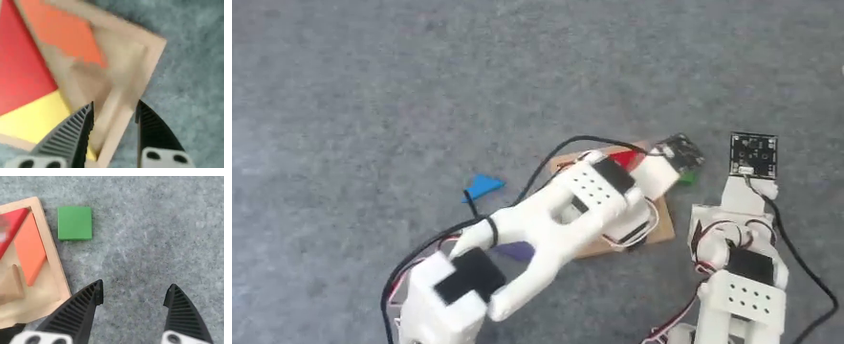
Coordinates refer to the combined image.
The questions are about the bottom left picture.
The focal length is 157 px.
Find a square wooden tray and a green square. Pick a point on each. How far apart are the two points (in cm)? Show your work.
Square wooden tray: pixel (54, 254), depth ≈ 16.3 cm
Green square: pixel (74, 222), depth ≈ 16.9 cm
Offset across the image ≈ 3.9 cm
Depth offset = 16.9 − 16.3 = 0.6 cm
Straight-line distance = √(offset across the image² + depth offset²) = √(3.9² + 0.6²) = 3.9 cm
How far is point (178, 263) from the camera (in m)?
0.182
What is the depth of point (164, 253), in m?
0.182
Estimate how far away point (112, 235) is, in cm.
18.0
